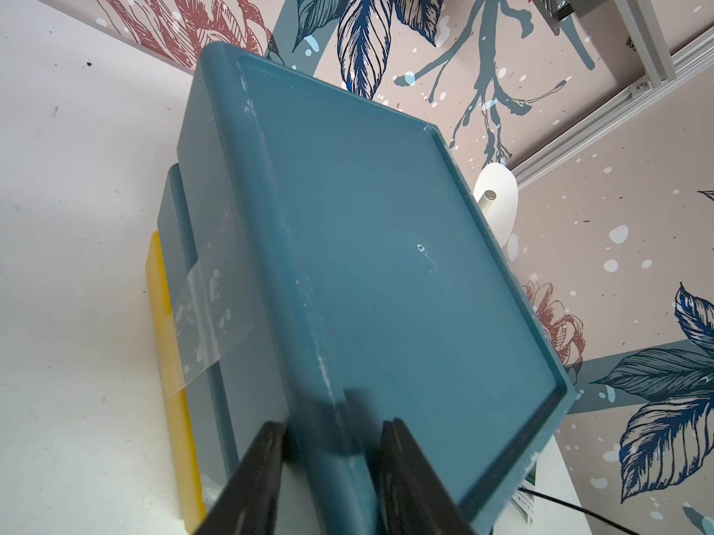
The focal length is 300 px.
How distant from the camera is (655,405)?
58.8cm

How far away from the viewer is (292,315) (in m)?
0.087

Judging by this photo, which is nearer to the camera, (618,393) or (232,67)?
(232,67)

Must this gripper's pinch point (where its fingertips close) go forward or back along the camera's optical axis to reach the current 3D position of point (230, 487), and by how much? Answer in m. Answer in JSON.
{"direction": "back", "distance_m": 0.029}

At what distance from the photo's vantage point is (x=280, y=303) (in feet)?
0.291

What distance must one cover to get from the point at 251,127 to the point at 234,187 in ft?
0.085

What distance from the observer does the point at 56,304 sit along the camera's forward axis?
222mm

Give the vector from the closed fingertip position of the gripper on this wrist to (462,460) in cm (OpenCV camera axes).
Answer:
(4.8, 2.2, 2.6)

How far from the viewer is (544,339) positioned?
208 millimetres

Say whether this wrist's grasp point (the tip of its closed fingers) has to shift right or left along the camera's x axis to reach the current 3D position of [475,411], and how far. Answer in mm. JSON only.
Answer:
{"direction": "right", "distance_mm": 60}

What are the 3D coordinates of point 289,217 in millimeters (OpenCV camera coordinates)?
(-25, -18, 110)

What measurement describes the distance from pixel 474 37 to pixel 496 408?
584 millimetres

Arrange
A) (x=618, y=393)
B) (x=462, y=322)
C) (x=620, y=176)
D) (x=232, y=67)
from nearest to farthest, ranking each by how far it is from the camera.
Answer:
(x=232, y=67), (x=462, y=322), (x=618, y=393), (x=620, y=176)

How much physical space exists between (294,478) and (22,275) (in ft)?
0.933

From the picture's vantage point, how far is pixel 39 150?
257mm

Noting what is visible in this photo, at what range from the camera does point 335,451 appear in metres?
0.077

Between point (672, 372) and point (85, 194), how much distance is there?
35.49 inches

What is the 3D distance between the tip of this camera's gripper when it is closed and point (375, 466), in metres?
0.015

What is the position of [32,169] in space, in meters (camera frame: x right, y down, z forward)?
(-0.296, -0.084, 0.248)

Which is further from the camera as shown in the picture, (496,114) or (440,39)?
(496,114)

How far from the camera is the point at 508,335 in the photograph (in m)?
0.189

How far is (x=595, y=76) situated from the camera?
0.650 meters

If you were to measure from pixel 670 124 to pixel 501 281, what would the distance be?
69.6 cm

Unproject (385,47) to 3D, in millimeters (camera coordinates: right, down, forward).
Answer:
(45, -341, 495)

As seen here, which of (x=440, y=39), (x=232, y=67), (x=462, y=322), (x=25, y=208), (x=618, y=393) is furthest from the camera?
(x=618, y=393)

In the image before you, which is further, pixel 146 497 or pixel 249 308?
pixel 146 497

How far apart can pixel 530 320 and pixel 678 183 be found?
2.110ft
